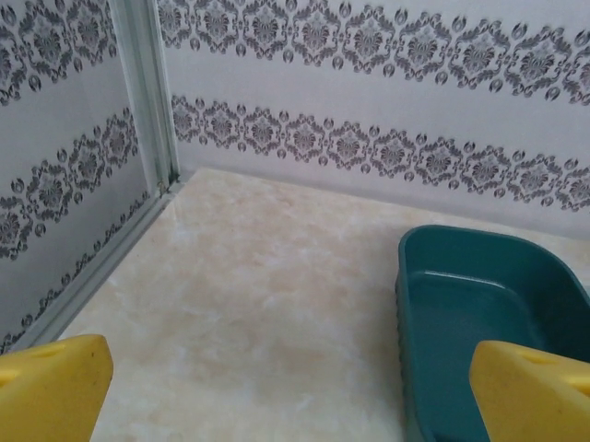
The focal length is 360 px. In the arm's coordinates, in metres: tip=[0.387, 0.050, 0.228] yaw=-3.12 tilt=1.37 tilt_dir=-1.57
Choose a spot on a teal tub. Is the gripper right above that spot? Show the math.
Teal tub: pixel (472, 285)
Spot straight below the gripper: below the image
Offset right in the image ~ 0.220 m
Offset up in the image ~ 0.220 m
Image right, in the arm's axes = (cos(yaw), sin(yaw)) = (cos(-3.12), sin(-3.12)) = (-1.000, -0.022)
Image up, in the arm's axes = (-sin(yaw), cos(yaw)) = (0.022, -1.000)
Move = offset right * image right + offset up * image up = 0.220 * (-1.000, -0.022) + 0.220 * (0.022, -1.000) = (-0.215, -0.225) m
New position = tip + move = (0.387, 0.050) + (-0.215, -0.225) = (0.172, -0.175) m
Distance to move = sqrt((-0.215)**2 + (-0.225)**2) = 0.311 m
Lined up (within 0.02 m)? 0.311 >= 0.02, so no
